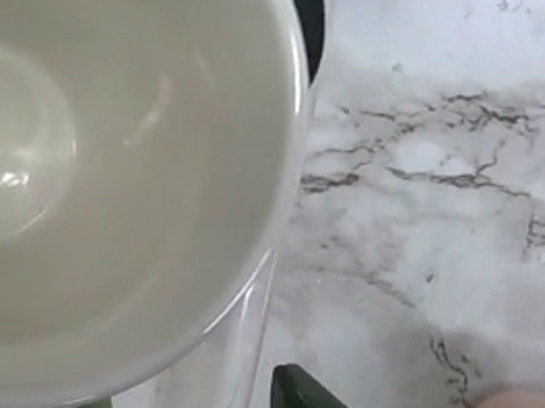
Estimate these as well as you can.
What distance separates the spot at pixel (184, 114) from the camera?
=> 5.1 inches.
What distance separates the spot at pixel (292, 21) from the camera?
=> 4.5 inches.
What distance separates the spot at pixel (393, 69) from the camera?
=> 9.4 inches.
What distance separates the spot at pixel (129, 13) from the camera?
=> 5.0 inches.
